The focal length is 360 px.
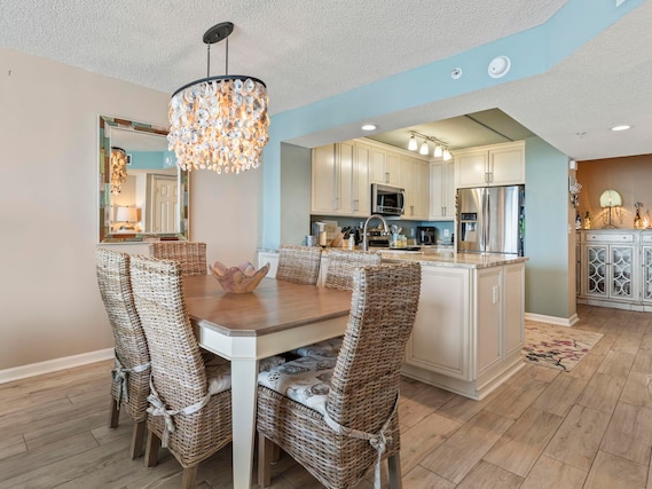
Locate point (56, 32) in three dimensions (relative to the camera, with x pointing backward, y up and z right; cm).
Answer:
(-235, 140, -177)

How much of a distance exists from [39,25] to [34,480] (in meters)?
2.59

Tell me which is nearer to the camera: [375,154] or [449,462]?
[449,462]

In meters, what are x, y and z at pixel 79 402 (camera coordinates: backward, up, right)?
(-2.29, -1.01, -1.58)

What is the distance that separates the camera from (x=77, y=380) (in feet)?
8.58

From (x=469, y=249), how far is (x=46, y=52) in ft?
16.7

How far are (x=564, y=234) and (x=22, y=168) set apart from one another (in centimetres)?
536

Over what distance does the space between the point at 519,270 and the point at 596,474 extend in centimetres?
159

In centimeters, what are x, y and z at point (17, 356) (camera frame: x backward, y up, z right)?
(-263, -83, -228)

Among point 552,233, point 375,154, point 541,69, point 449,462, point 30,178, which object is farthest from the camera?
point 375,154

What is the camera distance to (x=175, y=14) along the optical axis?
2.13 metres

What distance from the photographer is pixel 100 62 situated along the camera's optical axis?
9.10ft

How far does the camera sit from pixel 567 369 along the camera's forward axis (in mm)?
2945

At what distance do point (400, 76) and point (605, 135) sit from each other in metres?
2.16

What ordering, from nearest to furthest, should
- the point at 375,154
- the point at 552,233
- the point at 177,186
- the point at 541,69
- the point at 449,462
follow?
the point at 449,462
the point at 541,69
the point at 177,186
the point at 552,233
the point at 375,154

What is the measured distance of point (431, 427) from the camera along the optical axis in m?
2.06

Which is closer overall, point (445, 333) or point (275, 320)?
point (275, 320)

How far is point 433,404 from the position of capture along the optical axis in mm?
2354

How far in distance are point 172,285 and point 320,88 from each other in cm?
246

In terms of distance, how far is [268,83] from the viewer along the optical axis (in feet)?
10.2

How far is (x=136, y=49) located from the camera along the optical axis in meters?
2.57

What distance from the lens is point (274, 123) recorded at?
156 inches

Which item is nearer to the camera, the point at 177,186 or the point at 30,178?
the point at 30,178
